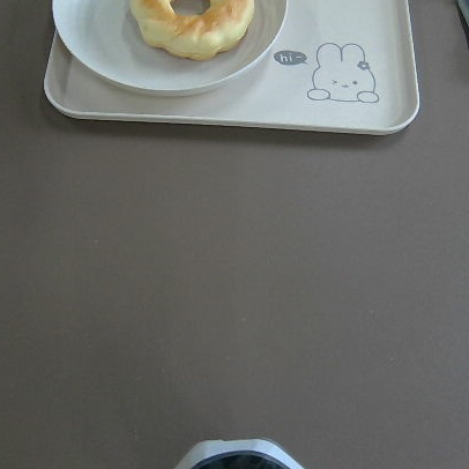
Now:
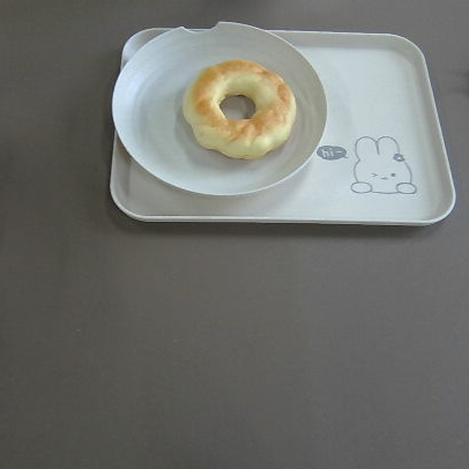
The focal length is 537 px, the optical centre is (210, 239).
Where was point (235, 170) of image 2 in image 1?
[182, 70]
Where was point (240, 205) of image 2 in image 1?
[185, 106]
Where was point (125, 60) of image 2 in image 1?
out of view
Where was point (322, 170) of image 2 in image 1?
[278, 75]
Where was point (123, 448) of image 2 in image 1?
[31, 348]
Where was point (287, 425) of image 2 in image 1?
[211, 333]
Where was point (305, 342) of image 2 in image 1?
[241, 249]
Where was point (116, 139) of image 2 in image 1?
[55, 33]
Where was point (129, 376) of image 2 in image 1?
[47, 275]
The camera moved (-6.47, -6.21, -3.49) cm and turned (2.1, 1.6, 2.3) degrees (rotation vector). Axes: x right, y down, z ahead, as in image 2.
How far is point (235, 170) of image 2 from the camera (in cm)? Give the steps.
Match in image 1: (182, 70)
Lens distortion: small
With the camera's turn undone = (182, 70) rotated by (-2.1, -1.6, -2.3) degrees = (161, 93)
Disparity in y = 93 - 170 = -77 px
Pixels from centre = 93 - 239 = -146 px
Depth = (focal length * move down - pixels from centre * move ahead) / disparity = (537 * (-6.21) - (-146) * (-3.49)) / (-77) = (-3334.77 - 509.54) / (-77) = -3844.31 / (-77) = 49.9 cm
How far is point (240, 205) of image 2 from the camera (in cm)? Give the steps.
Match in image 1: (185, 106)
Lens distortion: small
With the camera's turn undone = (185, 106) rotated by (-2.1, -1.6, -2.3) degrees = (165, 128)
Disparity in y = 128 - 205 = -77 px
Pixels from centre = 128 - 239 = -111 px
Depth = (focal length * move down - pixels from centre * move ahead) / disparity = (537 * (-6.21) - (-111) * (-3.49)) / (-77) = (-3334.77 - 387.39) / (-77) = -3722.16 / (-77) = 48.3 cm
